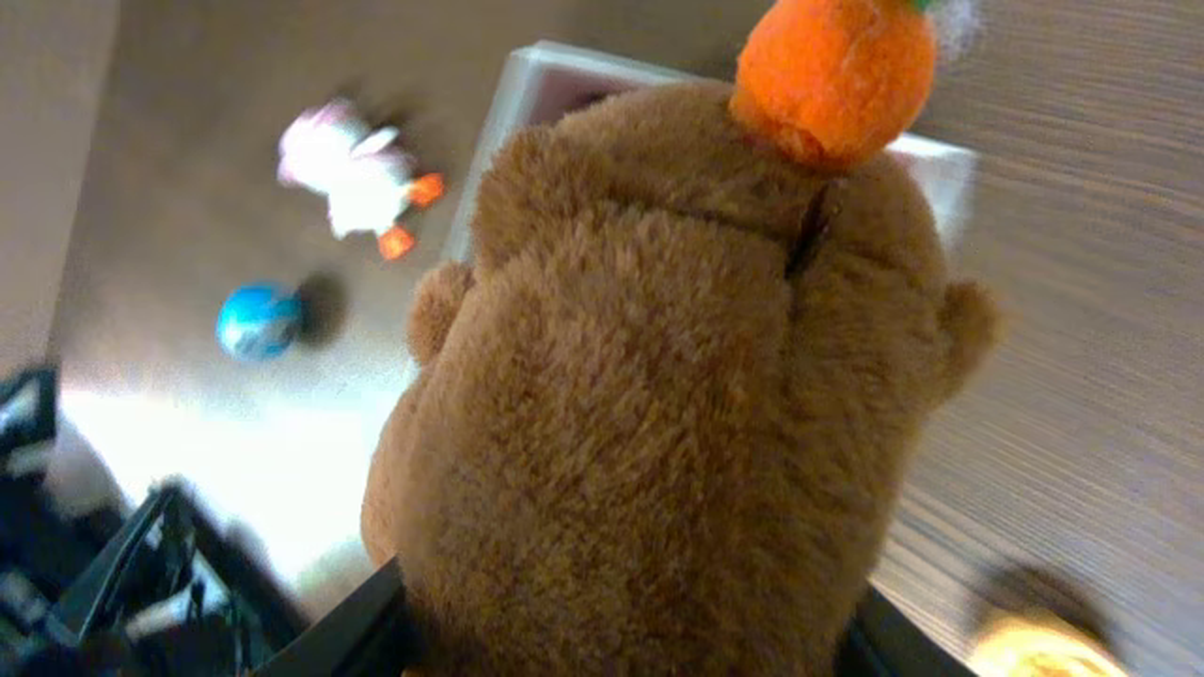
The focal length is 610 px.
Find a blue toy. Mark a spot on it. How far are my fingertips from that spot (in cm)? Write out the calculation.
Where the fingertips would meet: at (595, 560), depth ≈ 9.5 cm
Blue toy: at (260, 311), depth ≈ 47.2 cm
Forward = object depth − fingertip depth = 47.2 − 9.5 = 37.7 cm
Right of the fingertips ≈ -26.1 cm
Down from the fingertips ≈ -5.4 cm
Straight-line distance = √(forward² + right² + down²) = √(37.7² + (-26.1)² + (-5.4)²) = 46.2 cm
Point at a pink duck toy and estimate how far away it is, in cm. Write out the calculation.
Location: (345, 160)
Edge pixels: (300, 117), (399, 215)
Size in pixels = √((399 − 300)² + (215 − 117)²) = 139 px
Actual size ≈ 10.2 cm
Depth = focal length × actual size / size in pixels = 610 × 10.2 / 139 = 44.8 cm
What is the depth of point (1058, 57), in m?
0.26
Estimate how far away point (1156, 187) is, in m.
0.24
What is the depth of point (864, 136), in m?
0.07
